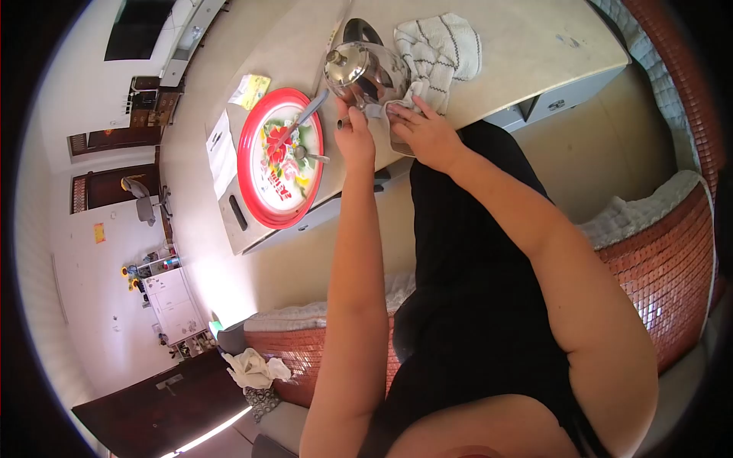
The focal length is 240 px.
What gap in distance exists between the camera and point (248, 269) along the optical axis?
1.689 meters

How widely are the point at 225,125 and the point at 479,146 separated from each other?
92.5cm

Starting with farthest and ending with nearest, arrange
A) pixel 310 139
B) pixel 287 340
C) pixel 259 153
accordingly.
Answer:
pixel 287 340, pixel 259 153, pixel 310 139

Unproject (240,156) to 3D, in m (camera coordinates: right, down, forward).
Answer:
(-0.443, -0.234, 0.659)

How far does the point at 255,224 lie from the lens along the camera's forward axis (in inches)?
28.61

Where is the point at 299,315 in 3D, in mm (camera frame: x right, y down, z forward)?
(-329, 384, 932)

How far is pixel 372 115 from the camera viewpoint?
0.379m

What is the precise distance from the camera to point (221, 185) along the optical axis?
0.790m

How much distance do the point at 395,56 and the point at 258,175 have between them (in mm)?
536

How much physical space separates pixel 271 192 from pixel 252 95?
12.33 inches

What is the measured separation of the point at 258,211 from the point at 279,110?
30.4 centimetres

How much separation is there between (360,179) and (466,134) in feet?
1.597

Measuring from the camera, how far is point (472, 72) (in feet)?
1.059

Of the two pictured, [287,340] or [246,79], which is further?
[287,340]

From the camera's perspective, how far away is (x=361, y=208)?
0.331m

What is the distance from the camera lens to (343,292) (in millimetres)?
302

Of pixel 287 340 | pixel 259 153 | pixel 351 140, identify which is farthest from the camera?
pixel 287 340

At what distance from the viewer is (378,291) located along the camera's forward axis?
0.324 metres

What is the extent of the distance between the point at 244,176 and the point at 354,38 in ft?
1.830

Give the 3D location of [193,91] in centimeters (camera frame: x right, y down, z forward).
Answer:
(-220.0, -164.6, 182.9)

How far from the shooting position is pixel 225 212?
0.822 m

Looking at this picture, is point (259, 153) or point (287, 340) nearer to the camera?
point (259, 153)

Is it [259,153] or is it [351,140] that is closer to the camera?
[351,140]
